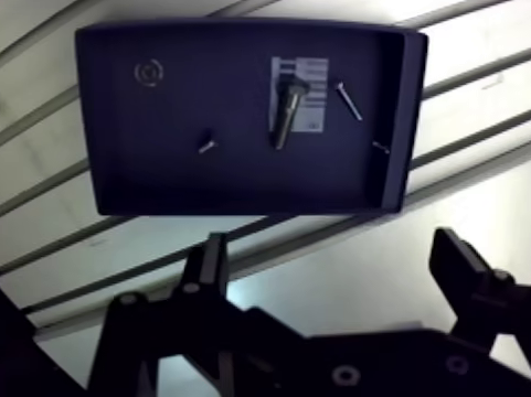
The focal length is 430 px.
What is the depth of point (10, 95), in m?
0.26
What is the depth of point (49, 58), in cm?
25.1
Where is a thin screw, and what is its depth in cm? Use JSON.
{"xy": [340, 84], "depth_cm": 26.1}
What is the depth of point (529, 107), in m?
0.28
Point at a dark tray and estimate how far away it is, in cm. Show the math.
Pixel: (176, 73)
Edges: (251, 19), (251, 214)
Size in pixels = 214 - 19 = 195 px
Actual size ≈ 12.7 cm
Distance from the camera = focal length × actual size / size in pixels = 430 × 12.7 / 195 = 28.0 cm
